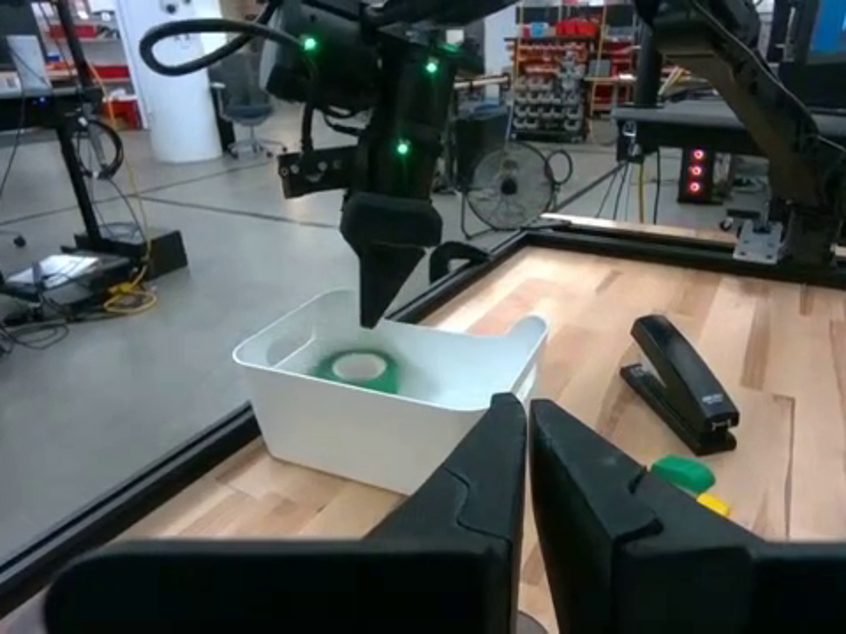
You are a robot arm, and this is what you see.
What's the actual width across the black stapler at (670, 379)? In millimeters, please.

Around 51 millimeters across.

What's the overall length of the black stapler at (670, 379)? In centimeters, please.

About 12.2 centimeters.

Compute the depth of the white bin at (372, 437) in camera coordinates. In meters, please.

It's roughly 0.354 meters from the lens.

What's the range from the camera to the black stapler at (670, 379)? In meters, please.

0.435 meters, roughly.

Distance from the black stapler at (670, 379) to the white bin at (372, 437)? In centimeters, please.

That's roughly 22.9 centimeters.

